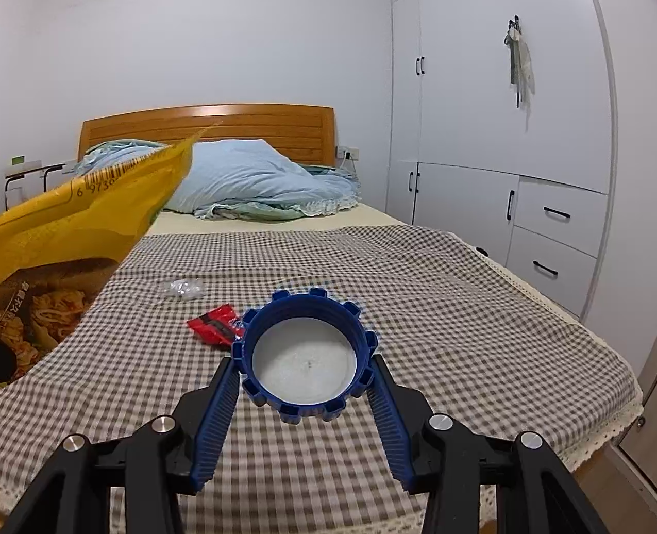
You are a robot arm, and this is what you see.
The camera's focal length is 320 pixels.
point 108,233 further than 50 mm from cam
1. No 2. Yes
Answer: 2
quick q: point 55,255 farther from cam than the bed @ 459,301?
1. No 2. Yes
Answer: 1
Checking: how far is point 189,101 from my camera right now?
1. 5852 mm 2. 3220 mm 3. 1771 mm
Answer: 3
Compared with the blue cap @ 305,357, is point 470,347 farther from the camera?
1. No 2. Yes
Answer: 2
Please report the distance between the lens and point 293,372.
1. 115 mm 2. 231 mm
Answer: 1
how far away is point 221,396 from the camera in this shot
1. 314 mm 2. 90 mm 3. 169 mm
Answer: 2
